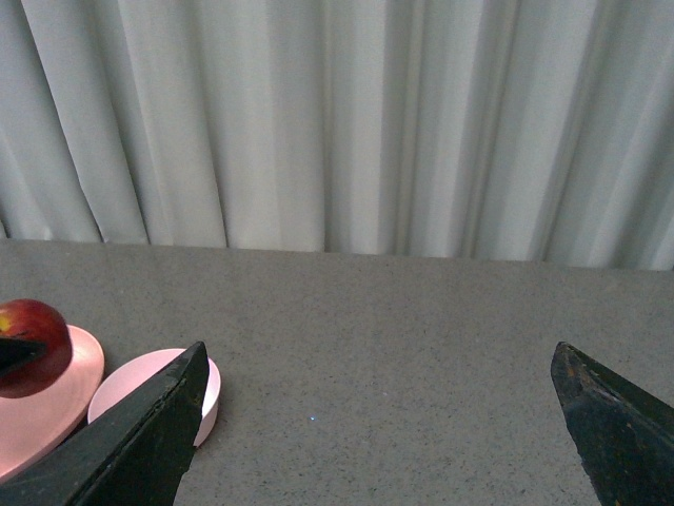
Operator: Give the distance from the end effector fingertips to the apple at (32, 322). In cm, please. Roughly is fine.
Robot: Around 35 centimeters, I'd say.
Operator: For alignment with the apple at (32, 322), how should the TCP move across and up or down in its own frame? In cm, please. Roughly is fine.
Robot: It's 25 centimeters to the left and 14 centimeters down in the gripper's frame.
